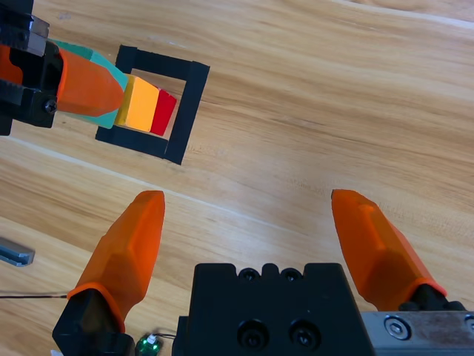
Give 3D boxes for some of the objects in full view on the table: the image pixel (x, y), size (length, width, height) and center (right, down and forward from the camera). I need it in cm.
1. red block: [166, 104], [3.9, 0.5, 3.6], [-6.9, -6.0, 27.8] cm

